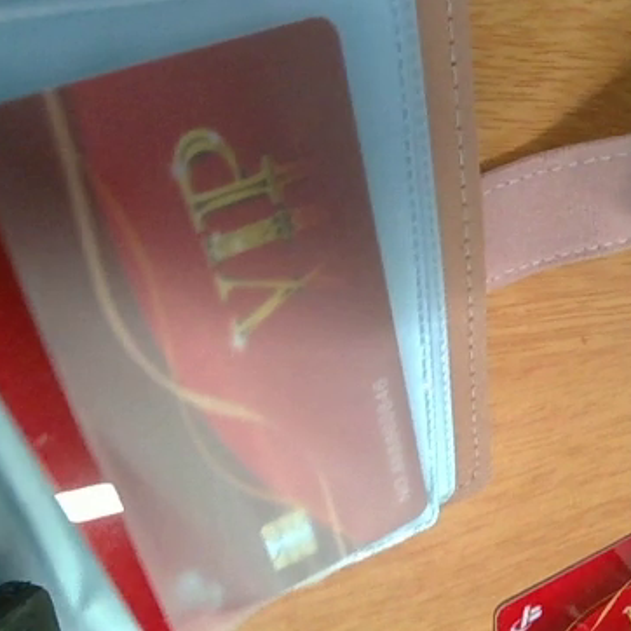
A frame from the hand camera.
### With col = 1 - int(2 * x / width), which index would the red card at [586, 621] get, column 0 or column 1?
Column 0

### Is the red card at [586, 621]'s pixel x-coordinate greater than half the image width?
Yes

